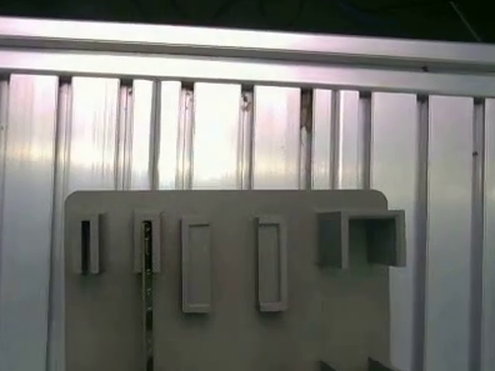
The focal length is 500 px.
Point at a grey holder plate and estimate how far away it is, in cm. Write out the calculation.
Location: (271, 282)
Opposite edges: (67, 345), (388, 343)
Size in pixels = sqrt((388 - 67)**2 + (345 - 343)**2) = 321 px
Real size ~ 20.3 cm
Depth = focal length * real size / size in pixels = 500 * 20.3 / 321 = 31.6 cm
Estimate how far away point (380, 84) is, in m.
0.330
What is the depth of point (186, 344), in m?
0.309
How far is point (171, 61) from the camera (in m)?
0.324
